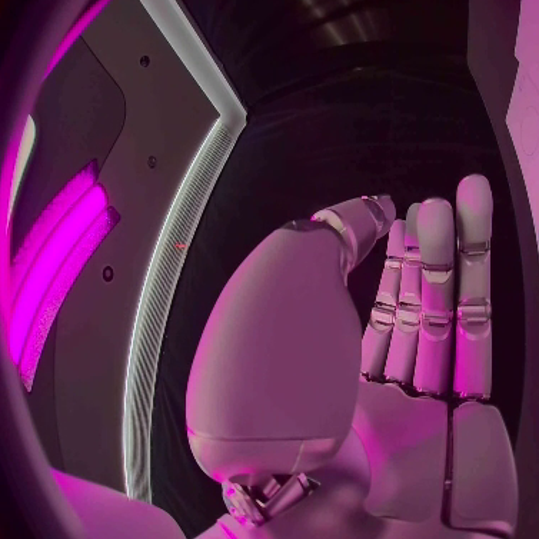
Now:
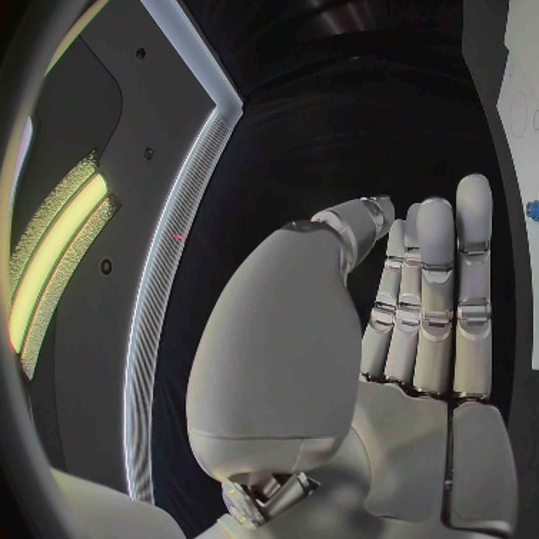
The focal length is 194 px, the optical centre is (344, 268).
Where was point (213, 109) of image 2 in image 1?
[217, 119]
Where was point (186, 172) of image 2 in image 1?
[190, 181]
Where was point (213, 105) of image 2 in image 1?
[217, 114]
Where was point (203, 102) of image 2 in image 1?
[207, 111]
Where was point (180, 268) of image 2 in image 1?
[183, 277]
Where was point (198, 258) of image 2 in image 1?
[200, 267]
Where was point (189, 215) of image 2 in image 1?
[192, 224]
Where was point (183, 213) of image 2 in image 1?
[186, 222]
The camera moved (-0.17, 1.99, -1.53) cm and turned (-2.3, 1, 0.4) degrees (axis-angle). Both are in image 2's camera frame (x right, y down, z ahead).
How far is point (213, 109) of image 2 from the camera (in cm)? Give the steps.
Same point in image 1: (217, 119)
Lens distortion: too large to triangulate
Depth by eye ≈ 150.1 cm
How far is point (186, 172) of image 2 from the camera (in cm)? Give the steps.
Same point in image 1: (190, 181)
Lens distortion: too large to triangulate
Depth by eye ≈ 138.2 cm
